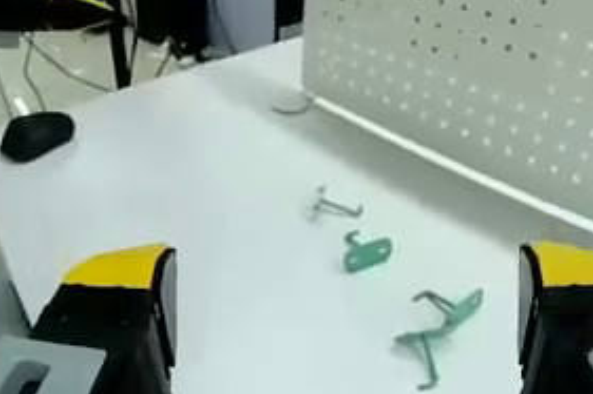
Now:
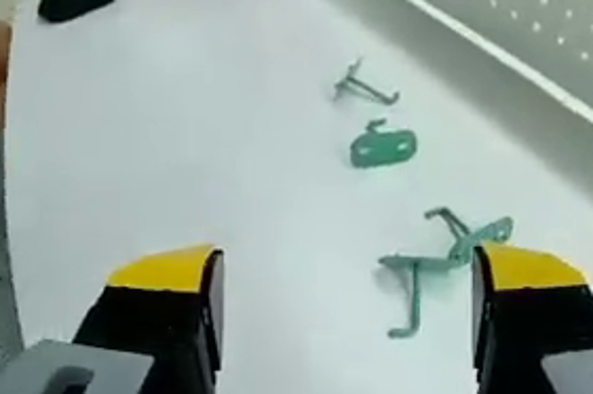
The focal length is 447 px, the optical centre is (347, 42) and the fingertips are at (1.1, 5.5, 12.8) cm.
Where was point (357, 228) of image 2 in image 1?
[364, 320]
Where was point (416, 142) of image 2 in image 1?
[391, 244]
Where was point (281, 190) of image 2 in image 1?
[292, 302]
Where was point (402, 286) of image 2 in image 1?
[415, 354]
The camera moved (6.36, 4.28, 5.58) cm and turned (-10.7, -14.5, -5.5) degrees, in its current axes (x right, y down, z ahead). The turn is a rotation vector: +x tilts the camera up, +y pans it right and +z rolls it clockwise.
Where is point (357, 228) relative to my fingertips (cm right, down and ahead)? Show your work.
Same point in image 1: (364, 320)
Lens distortion: large, but it mostly cancels out here
Without the rotation = (364, 320) rotated by (10.7, 14.5, 5.5) degrees = (452, 228)
Disparity in x = 452 - 357 = 95 px
Pixels from centre = 452 - 347 = 105 px
Depth = (focal length * move right - pixels from centre * move ahead) / disparity = (447 * 6.36 - 105 * 5.58) / 95 = (2842.92 - 585.9) / 95 = 2257.02 / 95 = 23.8 cm
Right of the camera: about 0.6 cm
Down from the camera: about 10.5 cm
From the fingertips = (right, down, depth) - fingertips = (0.6, 10.5, 23.8) - (1.1, 5.5, 12.8) = (-0.5, 5.0, 11.0) cm
Between the fingers? no
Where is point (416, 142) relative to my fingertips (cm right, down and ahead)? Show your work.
Same point in image 1: (391, 244)
Lens distortion: large, but it mostly cancels out here
Without the rotation = (391, 244) rotated by (10.7, 14.5, 5.5) degrees = (488, 166)
Disparity in x = 488 - 416 = 72 px
Pixels from centre = 488 - 347 = 141 px
Depth = (focal length * move right - pixels from centre * move ahead) / disparity = (447 * 6.36 - 141 * 5.58) / 72 = (2842.92 - 786.78) / 72 = 2056.14 / 72 = 28.6 cm
Right of the camera: about 4.5 cm
Down from the camera: about 6.5 cm
From the fingertips = (right, down, depth) - fingertips = (4.5, 6.5, 28.6) - (1.1, 5.5, 12.8) = (3.4, 1.0, 15.8) cm
Between the fingers? no
